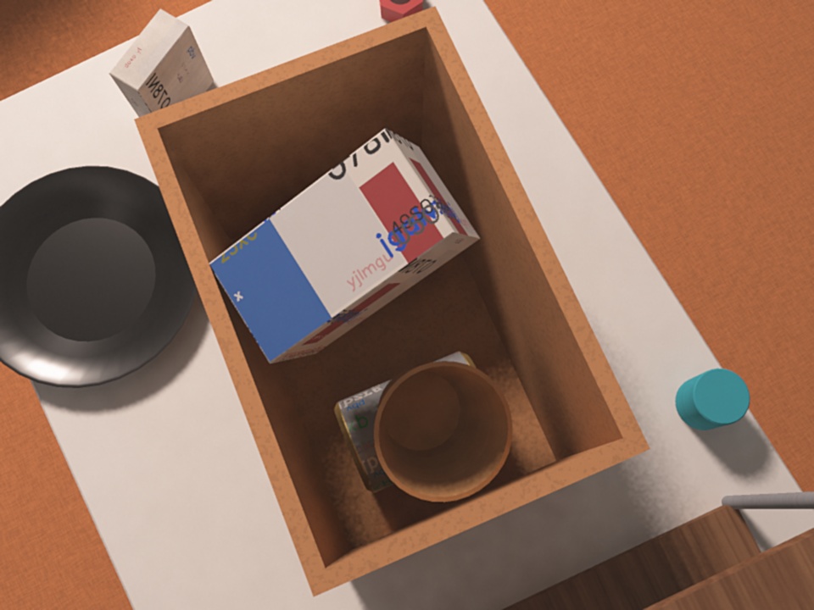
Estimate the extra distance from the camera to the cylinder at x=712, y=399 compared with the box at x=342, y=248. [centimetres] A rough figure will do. 18 cm
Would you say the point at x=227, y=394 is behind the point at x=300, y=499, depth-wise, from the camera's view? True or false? True
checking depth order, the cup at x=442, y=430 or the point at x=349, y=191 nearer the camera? The point at x=349, y=191
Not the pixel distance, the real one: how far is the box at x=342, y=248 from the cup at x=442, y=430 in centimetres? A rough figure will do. 20 cm
